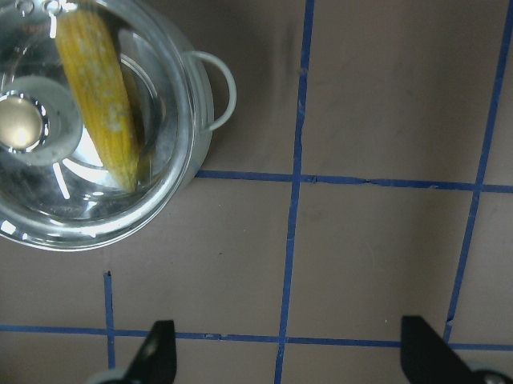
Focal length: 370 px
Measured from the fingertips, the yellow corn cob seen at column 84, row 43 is 32.0 centimetres away.
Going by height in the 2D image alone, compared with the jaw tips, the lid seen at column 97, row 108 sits higher.
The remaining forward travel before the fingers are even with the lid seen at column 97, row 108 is 21.4 centimetres.
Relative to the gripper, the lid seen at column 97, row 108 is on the left.
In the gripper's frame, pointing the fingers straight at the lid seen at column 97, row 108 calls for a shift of 16.8 centimetres left and 11.6 centimetres up.
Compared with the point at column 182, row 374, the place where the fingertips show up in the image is higher.
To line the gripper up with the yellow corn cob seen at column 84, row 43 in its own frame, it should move 17.4 centimetres left and 17.4 centimetres up.
